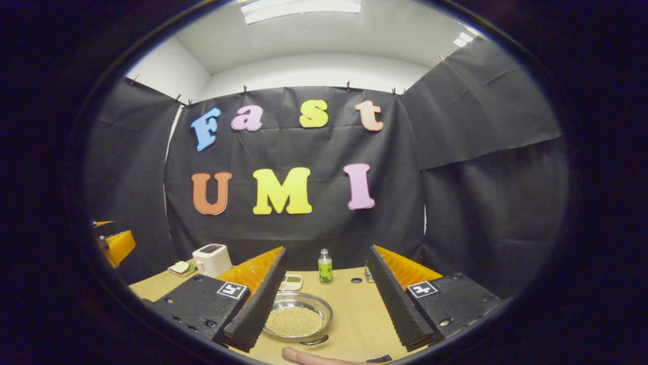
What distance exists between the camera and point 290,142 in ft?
3.36

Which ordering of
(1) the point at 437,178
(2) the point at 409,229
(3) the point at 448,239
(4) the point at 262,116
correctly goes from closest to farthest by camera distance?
(3) the point at 448,239 < (1) the point at 437,178 < (2) the point at 409,229 < (4) the point at 262,116

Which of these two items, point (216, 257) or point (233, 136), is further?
point (233, 136)

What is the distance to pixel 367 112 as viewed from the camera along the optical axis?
106.9 cm

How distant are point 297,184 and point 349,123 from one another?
595mm

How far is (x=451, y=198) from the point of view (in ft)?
2.25

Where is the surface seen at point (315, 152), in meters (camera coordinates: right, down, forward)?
(-0.061, -0.241, 1.017)

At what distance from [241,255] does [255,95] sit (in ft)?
4.45

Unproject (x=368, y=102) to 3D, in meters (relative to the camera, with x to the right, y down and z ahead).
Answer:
(0.334, -0.736, 1.084)

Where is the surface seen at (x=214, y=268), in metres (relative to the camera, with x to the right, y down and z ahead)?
(-0.516, 0.432, 0.534)

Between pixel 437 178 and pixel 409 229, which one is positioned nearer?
pixel 437 178

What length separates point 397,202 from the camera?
3.157 ft

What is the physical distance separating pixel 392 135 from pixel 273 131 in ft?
2.72

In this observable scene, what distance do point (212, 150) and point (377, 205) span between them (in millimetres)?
1181

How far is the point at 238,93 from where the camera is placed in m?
1.02

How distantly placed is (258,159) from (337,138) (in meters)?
0.54

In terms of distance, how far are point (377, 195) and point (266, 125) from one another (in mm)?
921

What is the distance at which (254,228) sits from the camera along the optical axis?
0.90m

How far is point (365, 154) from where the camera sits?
101.4 cm

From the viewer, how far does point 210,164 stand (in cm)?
89.8

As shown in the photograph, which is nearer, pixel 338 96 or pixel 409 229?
pixel 409 229

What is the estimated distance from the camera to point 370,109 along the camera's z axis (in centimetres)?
107.4

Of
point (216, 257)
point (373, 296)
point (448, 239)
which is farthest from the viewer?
point (448, 239)
